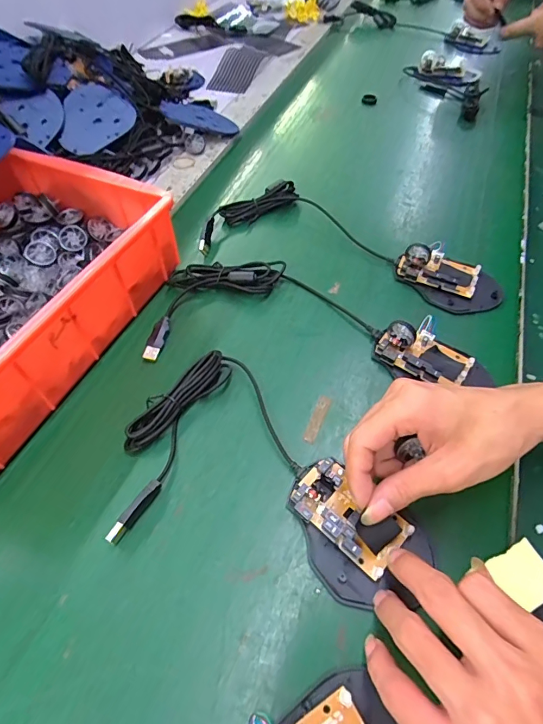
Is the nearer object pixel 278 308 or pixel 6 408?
pixel 6 408

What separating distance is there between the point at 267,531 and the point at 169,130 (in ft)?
1.755

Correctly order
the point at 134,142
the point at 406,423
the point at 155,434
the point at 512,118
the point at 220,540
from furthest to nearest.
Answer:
1. the point at 512,118
2. the point at 134,142
3. the point at 155,434
4. the point at 220,540
5. the point at 406,423

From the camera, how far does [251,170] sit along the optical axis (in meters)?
0.573

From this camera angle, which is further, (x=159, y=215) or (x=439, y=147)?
(x=439, y=147)

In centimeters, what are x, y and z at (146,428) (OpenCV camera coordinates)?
(-9.6, 5.1, 34.3)

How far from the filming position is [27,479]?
13.15 inches

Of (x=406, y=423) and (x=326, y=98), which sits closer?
(x=406, y=423)

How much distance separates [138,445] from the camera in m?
0.341

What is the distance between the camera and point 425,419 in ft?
0.843

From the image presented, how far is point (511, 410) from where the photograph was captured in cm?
25.7

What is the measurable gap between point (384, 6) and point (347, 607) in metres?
1.273

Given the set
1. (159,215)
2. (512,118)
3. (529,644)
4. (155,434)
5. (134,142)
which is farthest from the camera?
(512,118)

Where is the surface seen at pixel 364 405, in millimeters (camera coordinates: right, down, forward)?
(78, 37, 359)

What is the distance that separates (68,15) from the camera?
151.6 cm

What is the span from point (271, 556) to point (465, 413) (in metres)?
0.159

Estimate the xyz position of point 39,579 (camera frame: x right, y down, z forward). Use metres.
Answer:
(-0.152, 0.143, 0.298)

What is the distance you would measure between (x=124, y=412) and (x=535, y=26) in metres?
0.776

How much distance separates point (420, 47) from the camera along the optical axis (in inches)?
33.52

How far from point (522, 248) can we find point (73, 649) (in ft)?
1.767

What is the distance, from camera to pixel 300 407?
36.0 cm

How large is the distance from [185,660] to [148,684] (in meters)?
0.023

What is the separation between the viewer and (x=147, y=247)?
1.311ft
